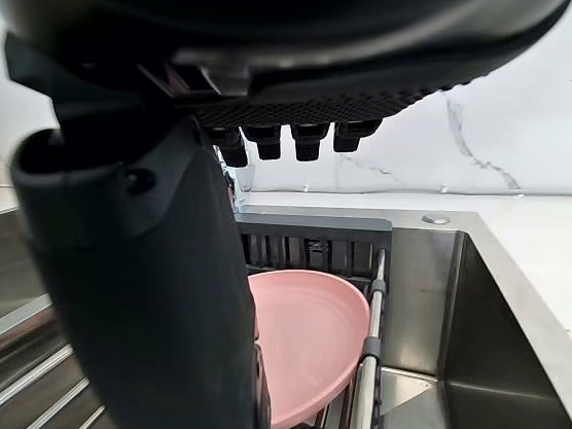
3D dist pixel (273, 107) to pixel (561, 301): 0.253 m
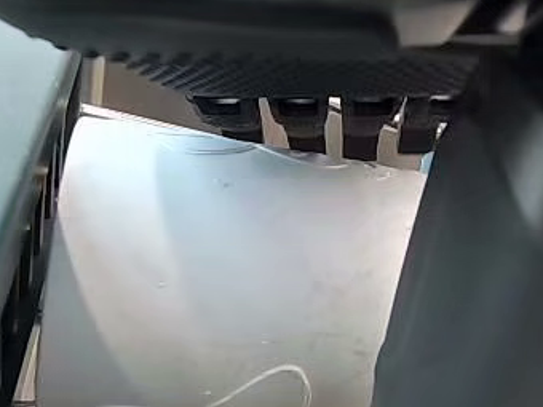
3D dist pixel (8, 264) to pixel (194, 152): 0.037 m
